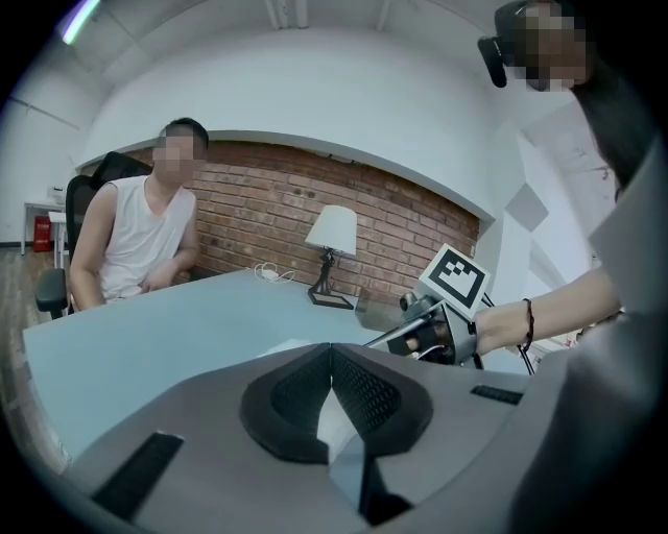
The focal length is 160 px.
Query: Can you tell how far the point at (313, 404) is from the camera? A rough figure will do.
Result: 0.08 m
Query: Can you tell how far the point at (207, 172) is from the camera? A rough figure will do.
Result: 0.69 m
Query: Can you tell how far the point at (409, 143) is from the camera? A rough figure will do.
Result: 0.61 m
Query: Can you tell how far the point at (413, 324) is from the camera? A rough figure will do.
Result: 0.14 m
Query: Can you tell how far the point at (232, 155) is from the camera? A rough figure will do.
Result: 0.69 m
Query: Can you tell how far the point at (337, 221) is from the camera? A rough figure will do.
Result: 0.58 m
